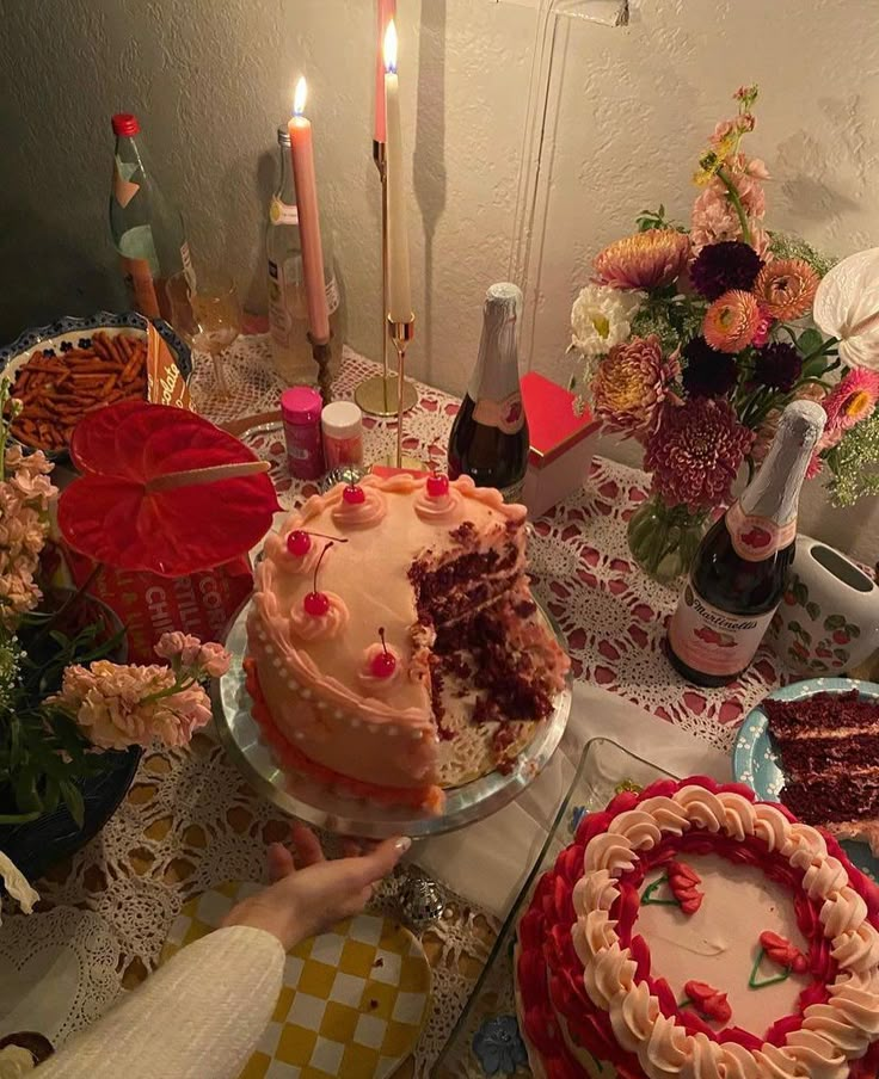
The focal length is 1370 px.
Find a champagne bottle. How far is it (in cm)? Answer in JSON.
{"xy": [744, 561], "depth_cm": 106.5}
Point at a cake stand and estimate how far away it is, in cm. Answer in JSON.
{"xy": [362, 809], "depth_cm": 99.6}
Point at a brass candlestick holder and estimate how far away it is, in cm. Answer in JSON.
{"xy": [382, 383], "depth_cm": 137.0}
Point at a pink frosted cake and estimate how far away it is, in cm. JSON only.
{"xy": [399, 637], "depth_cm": 97.7}
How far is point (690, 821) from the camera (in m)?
0.92
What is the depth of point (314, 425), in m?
1.23
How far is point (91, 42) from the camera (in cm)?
138.4
